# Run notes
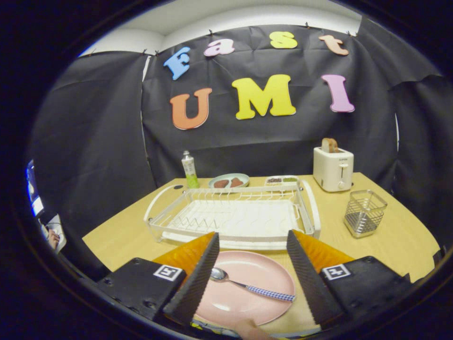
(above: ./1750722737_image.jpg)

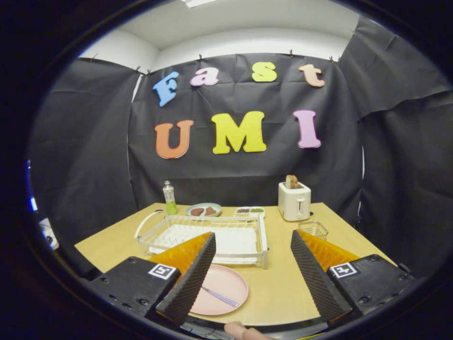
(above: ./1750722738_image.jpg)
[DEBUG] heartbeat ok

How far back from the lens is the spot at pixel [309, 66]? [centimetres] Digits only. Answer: 83.4
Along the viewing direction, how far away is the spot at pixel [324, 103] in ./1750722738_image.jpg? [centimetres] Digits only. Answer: 82.6
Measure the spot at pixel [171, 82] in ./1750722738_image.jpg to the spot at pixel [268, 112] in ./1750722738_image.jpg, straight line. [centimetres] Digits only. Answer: 87.5
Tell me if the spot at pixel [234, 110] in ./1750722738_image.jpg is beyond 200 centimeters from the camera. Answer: no
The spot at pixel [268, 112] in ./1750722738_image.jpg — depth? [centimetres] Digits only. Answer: 95.2
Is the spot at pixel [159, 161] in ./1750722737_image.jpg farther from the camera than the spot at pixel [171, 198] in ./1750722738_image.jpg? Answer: yes
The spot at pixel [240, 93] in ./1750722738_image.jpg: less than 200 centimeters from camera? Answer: yes
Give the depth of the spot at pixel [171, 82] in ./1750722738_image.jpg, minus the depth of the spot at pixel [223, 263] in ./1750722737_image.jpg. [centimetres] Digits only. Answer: 76.8
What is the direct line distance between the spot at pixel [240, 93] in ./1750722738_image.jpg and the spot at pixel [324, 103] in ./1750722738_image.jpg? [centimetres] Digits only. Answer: 62.0
